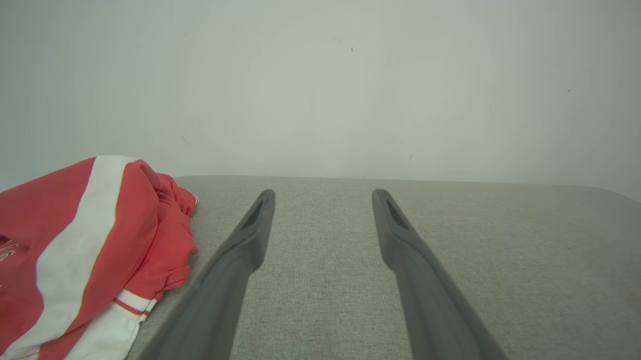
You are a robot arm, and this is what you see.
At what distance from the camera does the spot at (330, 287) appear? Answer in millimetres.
Estimated at 237 mm.
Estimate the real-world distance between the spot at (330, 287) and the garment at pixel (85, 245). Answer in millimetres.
Roughly 218 mm in a straight line.
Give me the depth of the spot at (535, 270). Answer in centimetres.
Its depth is about 26.5 cm.
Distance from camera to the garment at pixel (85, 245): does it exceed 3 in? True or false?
True.
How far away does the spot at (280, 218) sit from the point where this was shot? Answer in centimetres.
33.2 cm.
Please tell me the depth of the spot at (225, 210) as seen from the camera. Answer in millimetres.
I'd say 348 mm.
